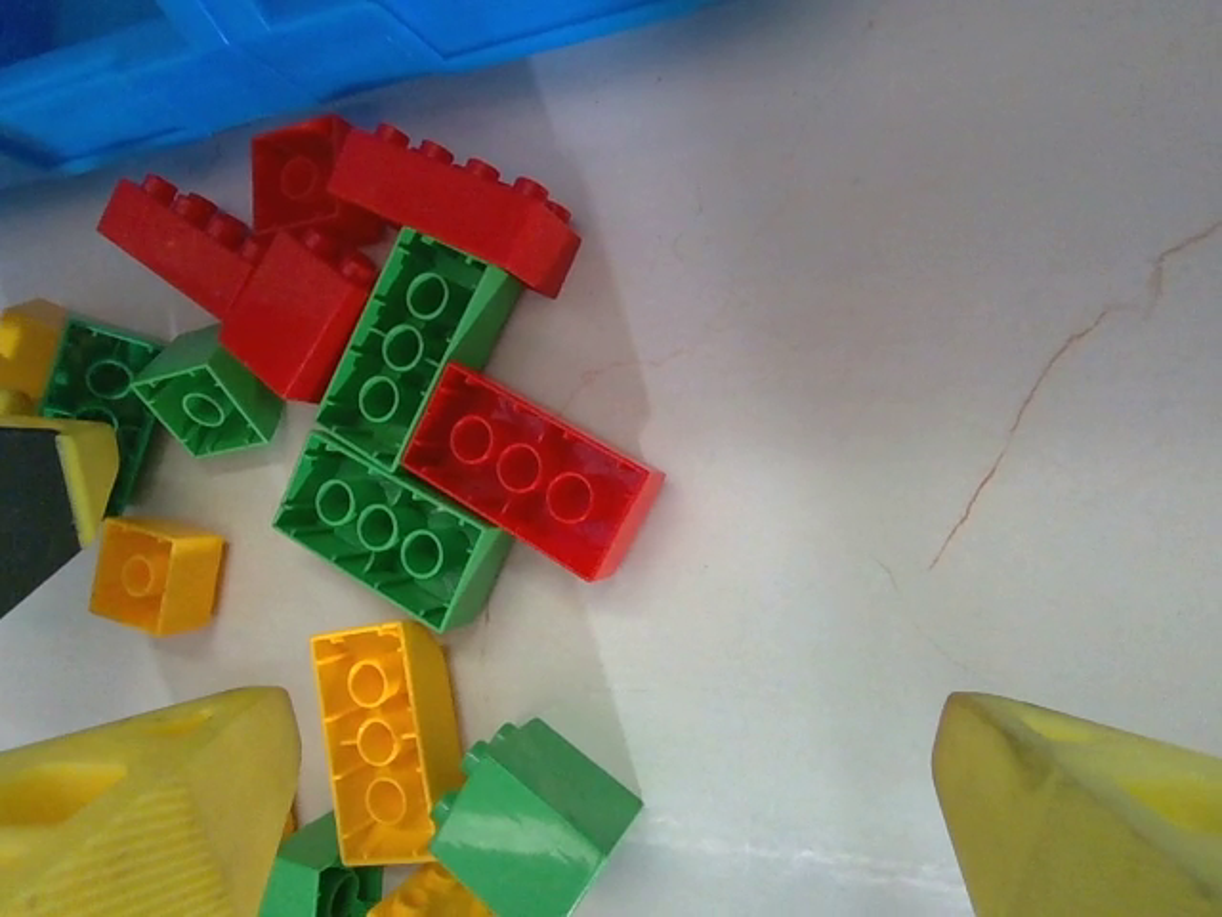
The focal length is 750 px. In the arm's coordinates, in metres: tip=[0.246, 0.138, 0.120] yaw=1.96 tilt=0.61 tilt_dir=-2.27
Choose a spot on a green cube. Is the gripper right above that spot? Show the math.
Green cube: pixel (562, 810)
Going straight down, the gripper lands at: (743, 614)
Gap right in the picture: about -0.039 m
Gap up in the picture: about -0.046 m
Picture right, in the arm's axes = (cos(yaw), sin(yaw)) = (cos(1.96), sin(1.96)) = (-0.379, 0.925)
Picture up, in the arm's axes = (-sin(yaw), cos(yaw)) = (-0.925, -0.379)
Move = gap right * picture right + gap up * picture up = -0.039 * (-0.379, 0.925) + (-0.046) * (-0.925, -0.379) = (0.057, -0.019) m
Goal = tip + move = (0.246, 0.138) + (0.057, -0.019) = (0.303, 0.119) m
Length of the move = sqrt(0.057^2 + (-0.019)^2) = 0.060 m
Lined up (within 0.02 m)? 0.060 >= 0.02, so no
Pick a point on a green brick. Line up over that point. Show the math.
Green brick: pixel (201, 392)
Going straight down, the gripper lands at: (743, 614)
Gap right in the picture: about -0.162 m
Gap up in the picture: about 0.062 m
Picture right, in the arm's axes = (cos(yaw), sin(yaw)) = (cos(1.96), sin(1.96)) = (-0.379, 0.925)
Picture up, in the arm's axes = (-sin(yaw), cos(yaw)) = (-0.925, -0.379)
Move = gap right * picture right + gap up * picture up = -0.162 * (-0.379, 0.925) + 0.062 * (-0.925, -0.379) = (0.004, -0.173) m
Goal = tip + move = (0.246, 0.138) + (0.004, -0.173) = (0.250, -0.035) m
Length of the move = sqrt(0.004^2 + (-0.173)^2) = 0.173 m
Lined up to begin with (within 0.02 m)? 0.173 >= 0.02, so no
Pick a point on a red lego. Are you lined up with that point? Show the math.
Red lego: pixel (562, 491)
Going straight down, the gripper lands at: (743, 614)
Gap right in the picture: about -0.043 m
Gap up in the picture: about 0.032 m
Picture right, in the arm's axes = (cos(yaw), sin(yaw)) = (cos(1.96), sin(1.96)) = (-0.379, 0.925)
Picture up, in the arm's axes = (-sin(yaw), cos(yaw)) = (-0.925, -0.379)
Move = gap right * picture right + gap up * picture up = -0.043 * (-0.379, 0.925) + 0.032 * (-0.925, -0.379) = (-0.013, -0.052) m
Goal = tip + move = (0.246, 0.138) + (-0.013, -0.052) = (0.233, 0.086) m
Length of the move = sqrt((-0.013)^2 + (-0.052)^2) = 0.054 m
Lined up (within 0.02 m)? 0.054 >= 0.02, so no
